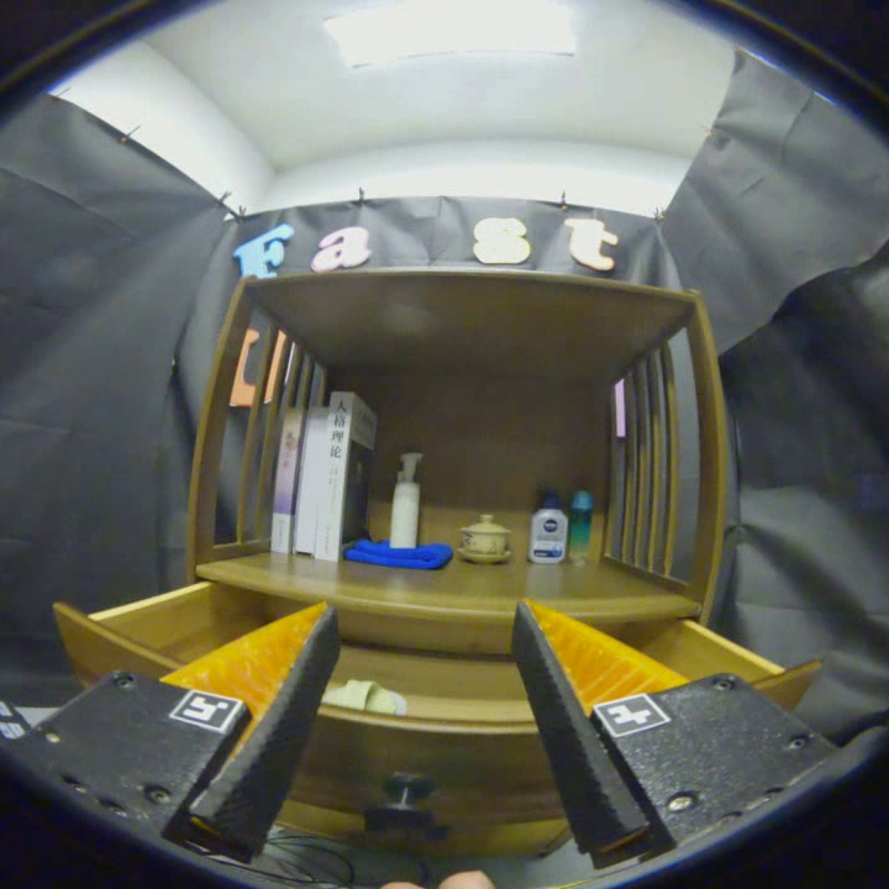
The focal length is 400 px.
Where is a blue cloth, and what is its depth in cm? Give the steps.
Pixel: (369, 551)
Opposite edges: (345, 552), (451, 557)
Apparent size = √((451 − 345)² + (557 − 552)²) = 106 px
True size ≈ 15.0 cm
Depth = focal length × true size ÷ apparent size = 400 × 15.0 ÷ 106 = 56.6 cm
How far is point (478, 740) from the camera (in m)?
0.17
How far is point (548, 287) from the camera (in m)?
0.39
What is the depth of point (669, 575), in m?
0.40
